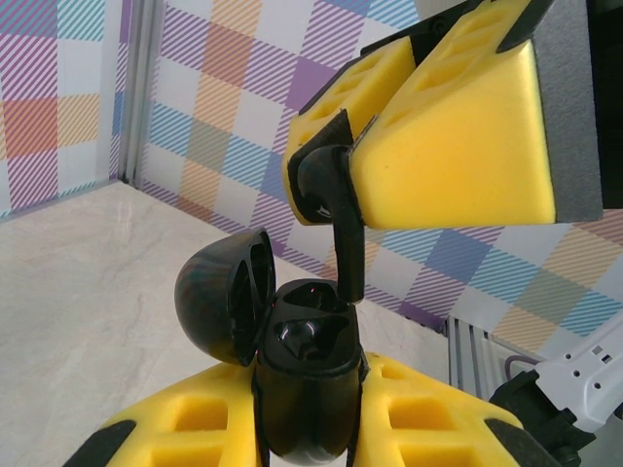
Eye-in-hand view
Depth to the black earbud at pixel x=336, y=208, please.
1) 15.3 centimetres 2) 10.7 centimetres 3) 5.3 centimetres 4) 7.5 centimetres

4)

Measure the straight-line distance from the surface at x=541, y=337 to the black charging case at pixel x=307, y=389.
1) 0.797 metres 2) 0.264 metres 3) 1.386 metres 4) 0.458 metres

1)

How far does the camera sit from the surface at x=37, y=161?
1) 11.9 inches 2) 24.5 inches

2)

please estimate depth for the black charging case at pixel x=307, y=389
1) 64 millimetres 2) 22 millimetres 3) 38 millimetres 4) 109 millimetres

1)

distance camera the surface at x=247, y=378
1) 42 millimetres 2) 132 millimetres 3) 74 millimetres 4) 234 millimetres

3)

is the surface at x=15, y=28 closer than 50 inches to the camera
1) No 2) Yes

2)

